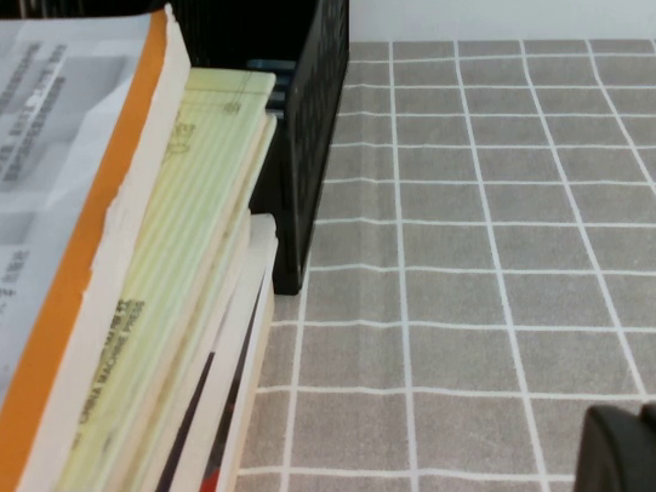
Query: For this image, determine the depth of point (x=331, y=356). (Unit: inches) Round it.
Result: 13 inches
Query: Work out how far point (x=285, y=491) is from the camera's viewpoint. (Unit: inches) Round it.
Result: 11 inches
Query: Based on this photo, what's the distance between point (x=332, y=393) and point (x=285, y=491), in inches? Round it.
Result: 2 inches
Query: need distance point (x=377, y=63) to point (x=41, y=402)
(Unit: inches) Round it.
Result: 18 inches
Query: Can you tell me which is farther away, point (x=377, y=63) or point (x=332, y=393)?
Result: point (x=377, y=63)
Query: Given 9.6 inches, is point (x=143, y=360) nearer the camera than that? True or false?
Result: true
Query: How far away from the viewer does point (x=41, y=402) sit, in inches? Round it.
Result: 6 inches
Query: Point (x=10, y=411) to point (x=331, y=356), how far, in inches? Round it.
Result: 8 inches
